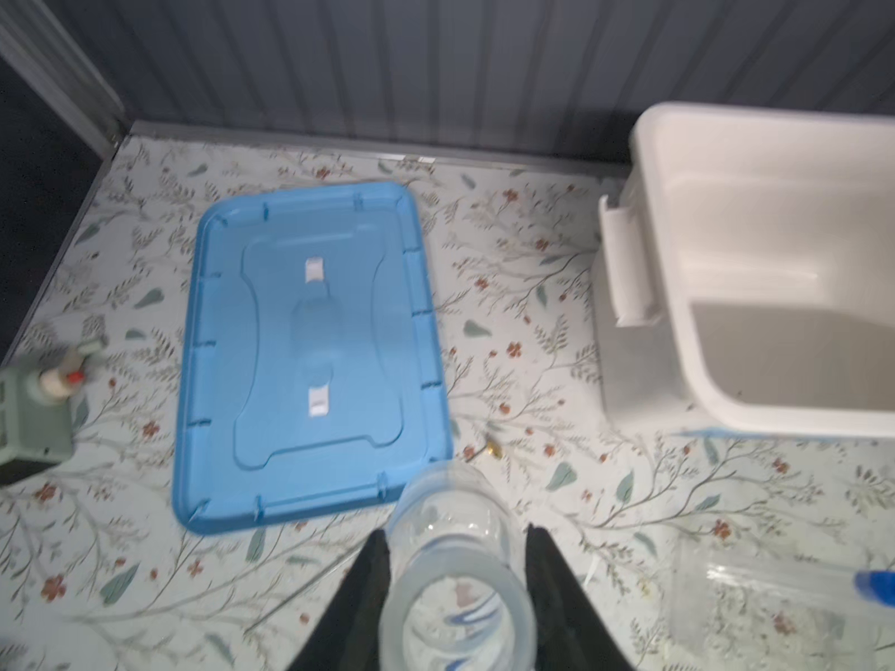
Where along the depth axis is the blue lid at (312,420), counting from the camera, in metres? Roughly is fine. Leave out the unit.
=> 0.36
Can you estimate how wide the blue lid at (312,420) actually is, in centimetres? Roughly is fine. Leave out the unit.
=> 25
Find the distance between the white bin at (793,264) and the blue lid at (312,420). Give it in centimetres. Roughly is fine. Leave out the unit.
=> 55
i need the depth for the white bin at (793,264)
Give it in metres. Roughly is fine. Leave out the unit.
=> 0.43
